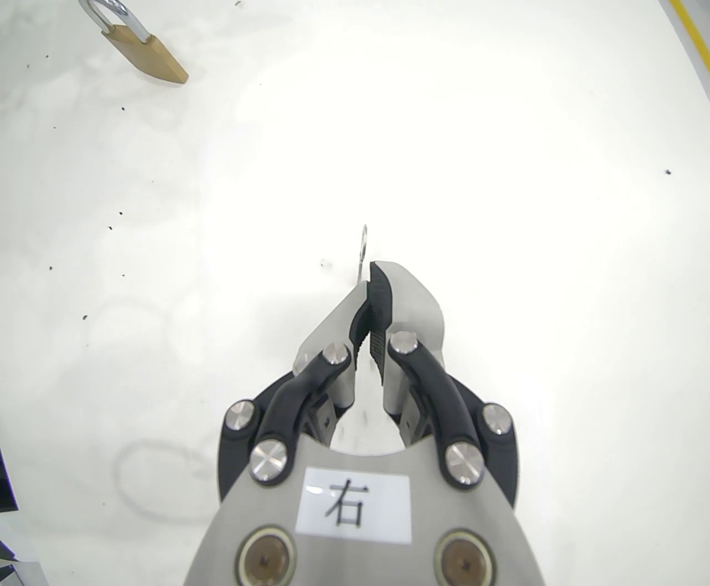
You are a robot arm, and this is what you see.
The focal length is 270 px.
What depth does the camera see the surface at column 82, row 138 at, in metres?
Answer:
0.173 m.
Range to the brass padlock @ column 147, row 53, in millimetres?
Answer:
147 mm.
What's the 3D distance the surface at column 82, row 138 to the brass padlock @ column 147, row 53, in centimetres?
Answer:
8.5 cm.
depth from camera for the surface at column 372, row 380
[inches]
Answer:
6.0 in.
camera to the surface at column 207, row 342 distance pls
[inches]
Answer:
6.3 in.
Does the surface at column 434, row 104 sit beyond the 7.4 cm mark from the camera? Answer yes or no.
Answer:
Yes.
